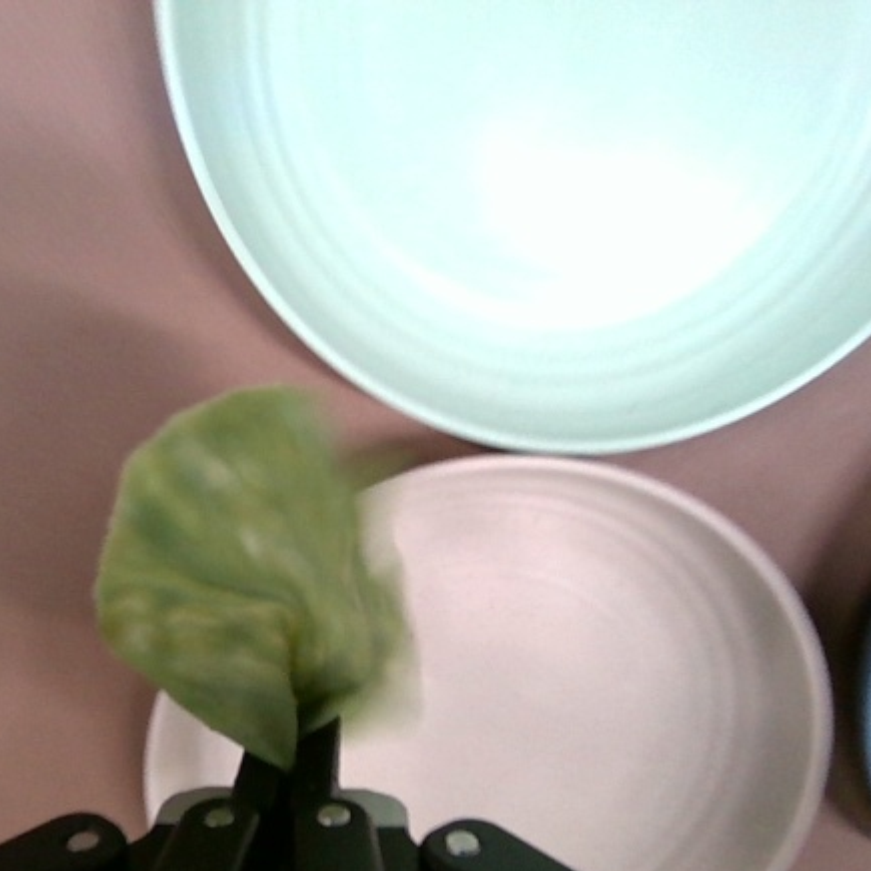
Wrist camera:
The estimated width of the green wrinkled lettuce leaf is 6 cm.
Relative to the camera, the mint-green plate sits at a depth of 20 cm.
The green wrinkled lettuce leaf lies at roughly 14 cm from the camera.
